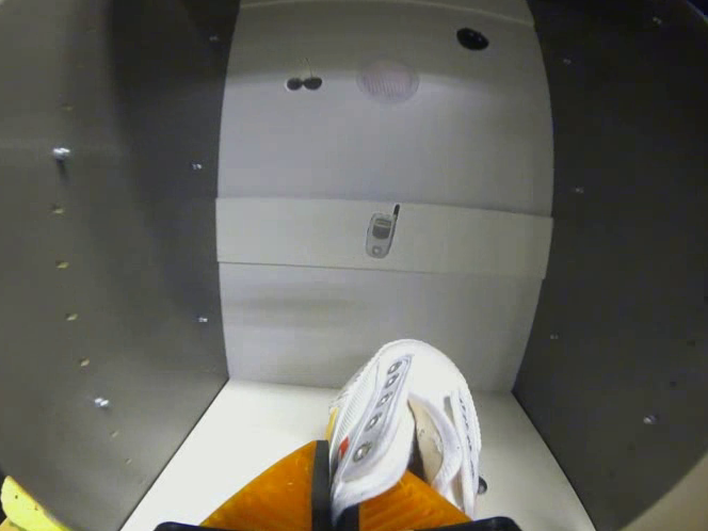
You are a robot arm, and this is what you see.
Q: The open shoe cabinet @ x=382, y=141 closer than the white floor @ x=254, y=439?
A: no
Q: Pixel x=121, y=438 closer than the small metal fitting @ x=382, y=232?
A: yes
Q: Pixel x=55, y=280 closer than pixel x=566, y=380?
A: yes
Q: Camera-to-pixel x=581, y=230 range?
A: 0.272 m
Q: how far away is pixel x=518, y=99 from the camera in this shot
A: 0.301 m
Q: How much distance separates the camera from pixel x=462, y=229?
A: 0.331 m
